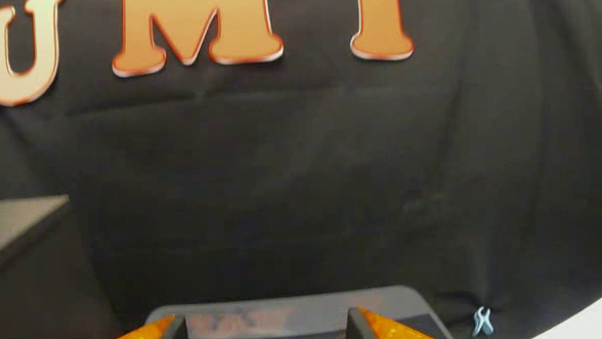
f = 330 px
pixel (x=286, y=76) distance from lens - 0.698 meters
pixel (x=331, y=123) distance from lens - 0.746 meters
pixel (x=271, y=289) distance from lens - 0.838 meters
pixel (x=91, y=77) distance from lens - 0.611 meters
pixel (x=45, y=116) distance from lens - 0.614 meters
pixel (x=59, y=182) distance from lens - 0.666 meters
